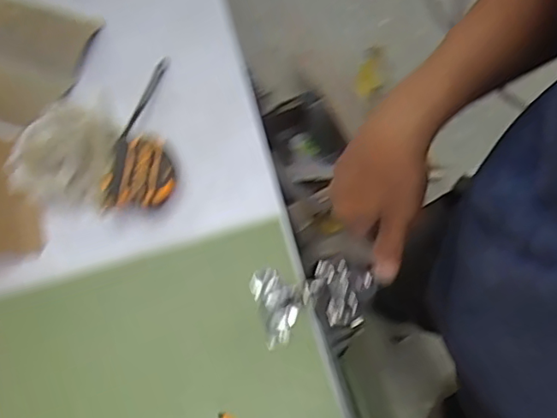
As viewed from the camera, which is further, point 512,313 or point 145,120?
point 145,120

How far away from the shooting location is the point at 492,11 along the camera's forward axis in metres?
0.438

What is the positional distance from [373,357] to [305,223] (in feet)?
1.205

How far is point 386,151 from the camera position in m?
0.431

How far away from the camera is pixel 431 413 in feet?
4.266

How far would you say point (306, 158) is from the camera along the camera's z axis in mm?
1382

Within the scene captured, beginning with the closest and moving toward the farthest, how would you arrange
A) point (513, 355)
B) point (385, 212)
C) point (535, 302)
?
point (535, 302) → point (513, 355) → point (385, 212)

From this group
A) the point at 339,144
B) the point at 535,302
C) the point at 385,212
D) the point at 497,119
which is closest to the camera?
the point at 535,302

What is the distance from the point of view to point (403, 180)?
439 mm

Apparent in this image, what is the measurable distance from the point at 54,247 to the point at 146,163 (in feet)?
0.382

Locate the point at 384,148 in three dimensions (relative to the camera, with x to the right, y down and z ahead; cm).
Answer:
(8.1, -4.6, 43.2)

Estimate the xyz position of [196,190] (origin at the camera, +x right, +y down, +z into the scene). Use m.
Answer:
(-0.078, -0.017, 0.529)

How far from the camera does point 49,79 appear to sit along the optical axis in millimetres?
556

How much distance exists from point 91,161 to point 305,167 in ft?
2.983

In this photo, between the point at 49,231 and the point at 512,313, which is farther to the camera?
the point at 49,231

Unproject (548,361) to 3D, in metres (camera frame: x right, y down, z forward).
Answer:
(0.159, 0.090, 0.334)

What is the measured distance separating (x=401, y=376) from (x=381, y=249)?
969 mm

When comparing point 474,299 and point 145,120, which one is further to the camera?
point 145,120

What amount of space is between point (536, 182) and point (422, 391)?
3.649 feet

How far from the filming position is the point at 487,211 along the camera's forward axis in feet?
1.288

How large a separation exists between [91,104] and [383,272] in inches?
12.43

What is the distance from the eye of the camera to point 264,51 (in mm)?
1461

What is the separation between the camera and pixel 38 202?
1.660 ft
